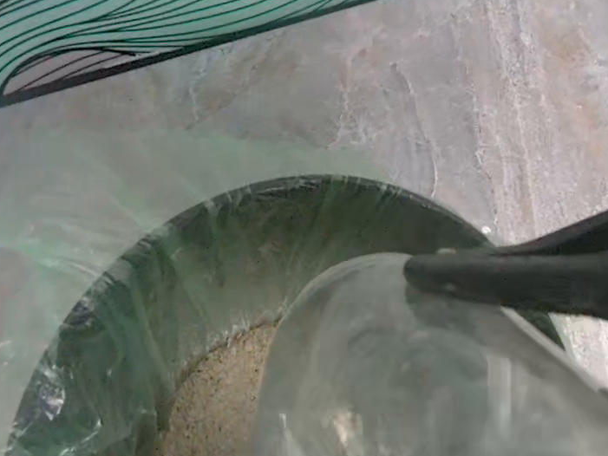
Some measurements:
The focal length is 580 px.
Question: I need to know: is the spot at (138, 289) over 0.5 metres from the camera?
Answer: no

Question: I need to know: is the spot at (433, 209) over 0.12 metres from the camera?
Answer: yes

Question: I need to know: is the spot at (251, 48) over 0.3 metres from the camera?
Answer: yes

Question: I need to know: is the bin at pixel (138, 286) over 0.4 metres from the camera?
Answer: no

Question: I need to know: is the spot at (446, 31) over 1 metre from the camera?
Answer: no

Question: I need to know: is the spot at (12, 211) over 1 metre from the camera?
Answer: no

